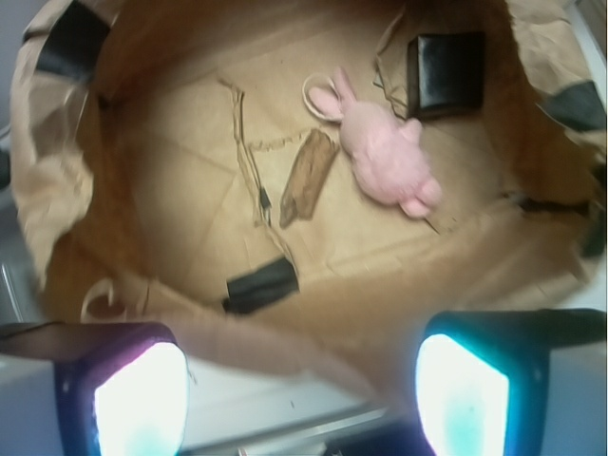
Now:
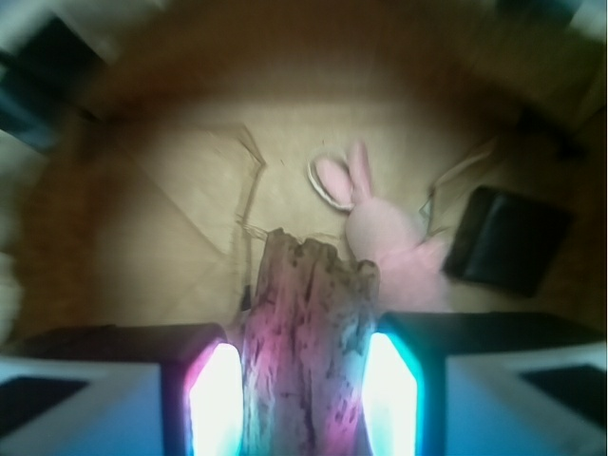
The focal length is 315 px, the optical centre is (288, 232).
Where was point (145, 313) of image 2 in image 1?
[188, 241]
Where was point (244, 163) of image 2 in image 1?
[228, 98]
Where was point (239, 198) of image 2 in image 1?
[233, 124]
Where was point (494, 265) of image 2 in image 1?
[439, 91]
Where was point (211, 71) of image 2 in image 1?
[180, 37]
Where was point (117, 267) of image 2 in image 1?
[157, 213]
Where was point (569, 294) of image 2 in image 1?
[514, 98]
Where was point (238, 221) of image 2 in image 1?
[238, 142]
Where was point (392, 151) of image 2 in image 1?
[336, 47]
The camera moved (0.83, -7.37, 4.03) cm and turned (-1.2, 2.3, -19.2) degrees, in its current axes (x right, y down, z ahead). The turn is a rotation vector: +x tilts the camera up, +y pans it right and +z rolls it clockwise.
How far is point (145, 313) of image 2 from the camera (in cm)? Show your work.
In image 1: (188, 241)
Lens distortion: small
Without the rotation = (188, 241) rotated by (1.2, -2.3, 19.2) degrees = (178, 199)
Disparity in y = 199 - 313 = -114 px
Pixels from centre = 199 - 232 = -33 px
Depth = (focal length * move down - pixels from centre * move ahead) / disparity = (315 * (-7.37) - (-33) * 4.03) / (-114) = (-2321.55 - (-132.99)) / (-114) = -2188.56 / (-114) = 19.2 cm
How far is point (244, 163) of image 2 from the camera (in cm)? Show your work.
In image 1: (228, 98)
Lens distortion: small
Without the rotation = (228, 98) rotated by (1.2, -2.3, 19.2) degrees = (264, 75)
Disparity in y = 75 - 163 = -88 px
Pixels from centre = 75 - 232 = -157 px
Depth = (focal length * move down - pixels from centre * move ahead) / disparity = (315 * (-7.37) - (-157) * 4.03) / (-88) = (-2321.55 - (-632.71)) / (-88) = -1688.84 / (-88) = 19.2 cm
